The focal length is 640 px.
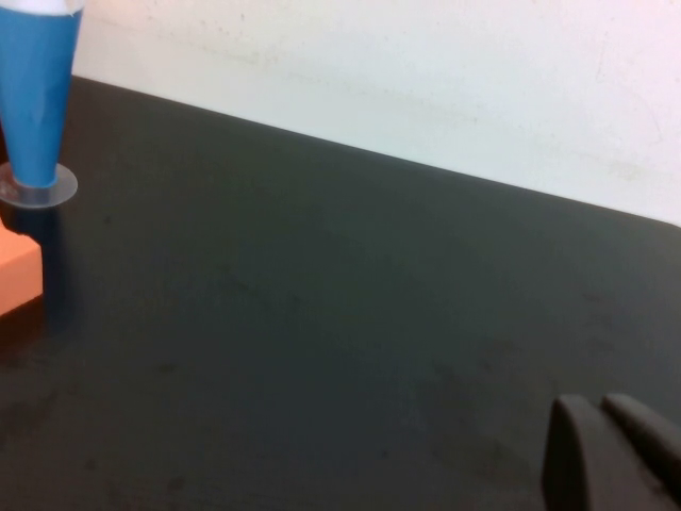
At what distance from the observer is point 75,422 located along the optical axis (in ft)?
1.096

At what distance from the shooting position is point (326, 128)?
665 millimetres

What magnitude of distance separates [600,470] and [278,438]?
0.287 m

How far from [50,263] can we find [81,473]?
15.4cm

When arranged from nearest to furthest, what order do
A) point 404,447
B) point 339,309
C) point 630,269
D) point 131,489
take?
point 131,489 → point 404,447 → point 339,309 → point 630,269

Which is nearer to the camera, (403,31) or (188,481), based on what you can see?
(188,481)

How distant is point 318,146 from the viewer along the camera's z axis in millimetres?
620

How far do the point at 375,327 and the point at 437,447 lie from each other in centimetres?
9.7

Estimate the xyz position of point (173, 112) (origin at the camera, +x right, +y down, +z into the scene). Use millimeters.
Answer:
(-152, -145, 598)

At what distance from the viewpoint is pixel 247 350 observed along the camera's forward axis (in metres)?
0.399

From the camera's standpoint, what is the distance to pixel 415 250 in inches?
20.83

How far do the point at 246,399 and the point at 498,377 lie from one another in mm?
176

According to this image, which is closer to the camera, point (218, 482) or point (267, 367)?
point (218, 482)

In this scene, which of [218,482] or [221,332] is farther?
[221,332]

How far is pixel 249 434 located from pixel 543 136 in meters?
0.453

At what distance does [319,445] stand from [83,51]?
0.476 m

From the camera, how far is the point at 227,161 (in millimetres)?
559

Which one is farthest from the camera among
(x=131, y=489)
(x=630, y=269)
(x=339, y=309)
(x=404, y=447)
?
(x=630, y=269)

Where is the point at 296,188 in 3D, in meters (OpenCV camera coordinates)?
(-0.036, -0.069, 0.554)

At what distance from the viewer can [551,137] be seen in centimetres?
65.4

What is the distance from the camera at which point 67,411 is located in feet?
1.108

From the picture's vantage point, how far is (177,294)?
1.380 feet

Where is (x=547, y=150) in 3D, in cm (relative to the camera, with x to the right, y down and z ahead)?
(21.3, -12.1, 66.3)
